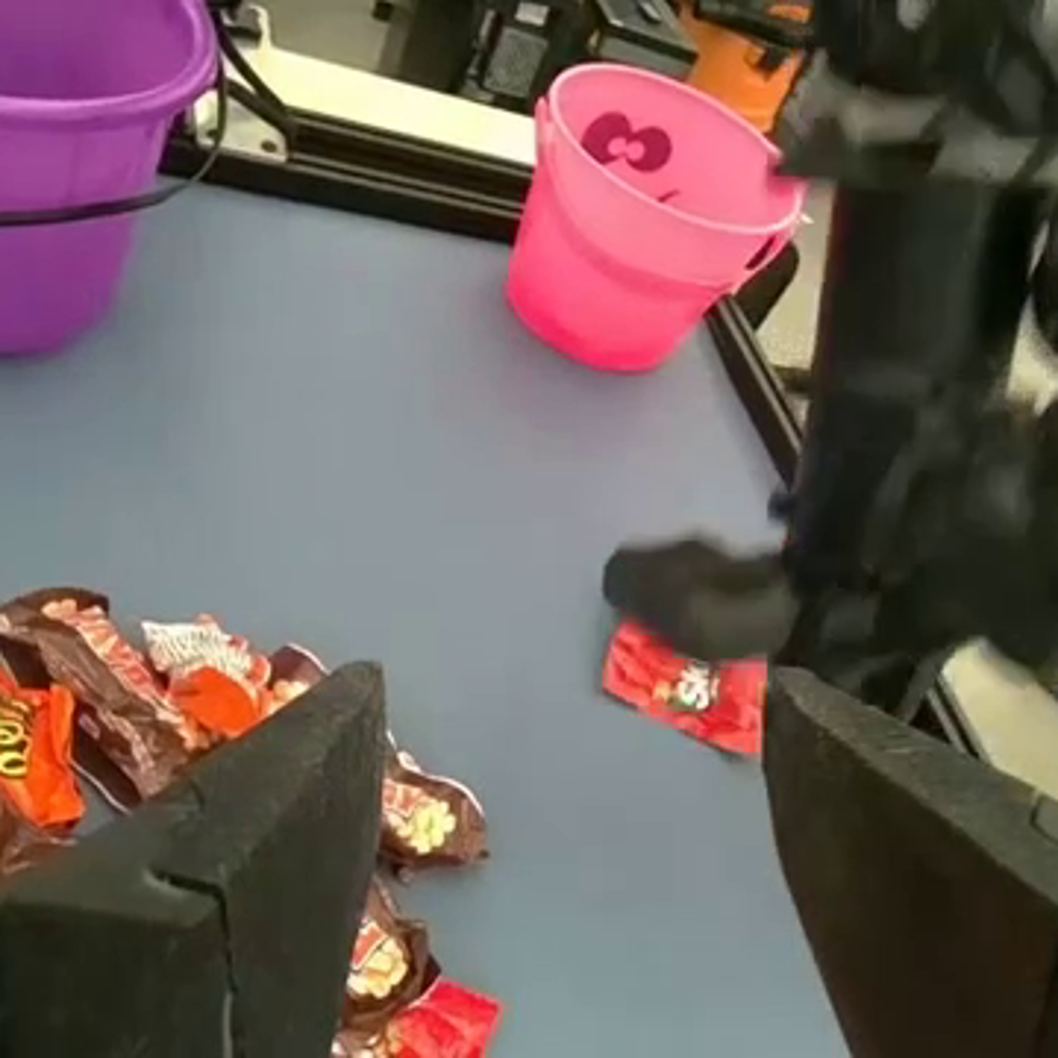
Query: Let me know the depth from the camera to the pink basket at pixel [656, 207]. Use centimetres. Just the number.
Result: 45.5
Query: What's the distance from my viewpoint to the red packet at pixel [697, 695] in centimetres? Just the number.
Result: 41.2
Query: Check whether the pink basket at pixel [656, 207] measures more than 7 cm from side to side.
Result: Yes.
